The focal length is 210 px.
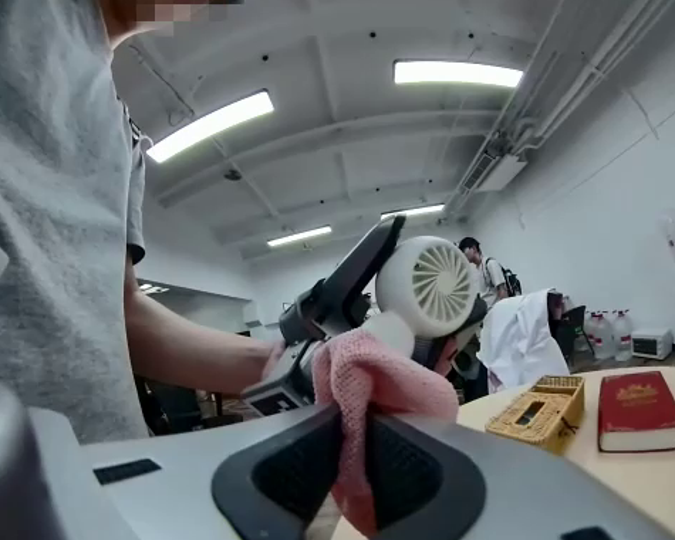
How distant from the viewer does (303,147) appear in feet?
8.949

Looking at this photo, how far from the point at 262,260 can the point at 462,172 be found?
15.890ft

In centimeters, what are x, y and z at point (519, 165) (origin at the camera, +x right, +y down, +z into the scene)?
(274.9, -173.6, 254.5)

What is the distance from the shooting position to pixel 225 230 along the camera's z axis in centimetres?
433.1

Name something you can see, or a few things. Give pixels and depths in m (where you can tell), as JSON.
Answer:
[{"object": "small white hand fan", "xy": [434, 286], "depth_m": 0.128}, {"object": "red book", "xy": [637, 412]}, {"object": "wicker box", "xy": [543, 412], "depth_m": 0.244}, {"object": "pink cloth", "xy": [373, 390], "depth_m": 0.091}]

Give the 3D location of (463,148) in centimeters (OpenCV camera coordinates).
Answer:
(203.1, -209.1, 302.9)

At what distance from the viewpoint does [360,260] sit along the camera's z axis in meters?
0.151

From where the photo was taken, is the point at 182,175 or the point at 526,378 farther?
the point at 182,175

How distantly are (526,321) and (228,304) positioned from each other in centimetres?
583.1

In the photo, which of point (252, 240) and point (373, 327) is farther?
point (252, 240)

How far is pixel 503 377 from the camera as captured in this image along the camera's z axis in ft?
2.354

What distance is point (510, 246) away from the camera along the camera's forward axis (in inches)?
133.31

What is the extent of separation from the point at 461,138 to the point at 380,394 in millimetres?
3978

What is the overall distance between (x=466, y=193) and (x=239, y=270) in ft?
16.633

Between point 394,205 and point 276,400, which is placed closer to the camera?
point 276,400

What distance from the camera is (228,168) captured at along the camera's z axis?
9.219ft

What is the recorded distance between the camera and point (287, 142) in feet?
8.932

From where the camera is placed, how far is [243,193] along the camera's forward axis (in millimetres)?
3480
